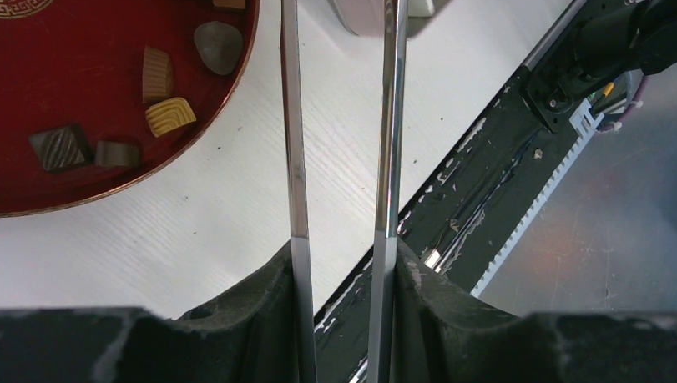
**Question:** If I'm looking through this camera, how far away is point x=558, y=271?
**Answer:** 41.0 cm.

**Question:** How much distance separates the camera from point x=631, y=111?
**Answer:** About 43.3 cm.

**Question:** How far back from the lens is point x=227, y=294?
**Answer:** That's 8.9 cm.

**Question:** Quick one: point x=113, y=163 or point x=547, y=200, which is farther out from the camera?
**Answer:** Point x=547, y=200, by depth.

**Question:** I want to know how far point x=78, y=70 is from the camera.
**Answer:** Looks like 23.5 cm.

